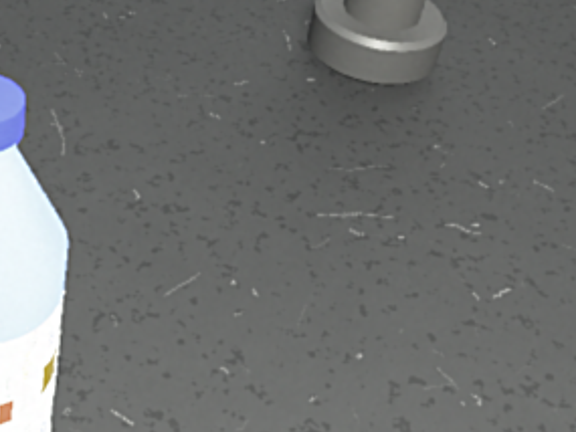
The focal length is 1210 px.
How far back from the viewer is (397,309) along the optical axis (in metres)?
0.683

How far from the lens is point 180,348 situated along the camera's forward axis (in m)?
0.628

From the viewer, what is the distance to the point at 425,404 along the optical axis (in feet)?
2.078

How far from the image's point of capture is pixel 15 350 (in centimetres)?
44.1

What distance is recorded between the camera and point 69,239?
2.214 feet

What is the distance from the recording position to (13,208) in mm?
416

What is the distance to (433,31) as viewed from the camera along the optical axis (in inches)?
33.65

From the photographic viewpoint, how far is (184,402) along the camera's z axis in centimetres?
60.1
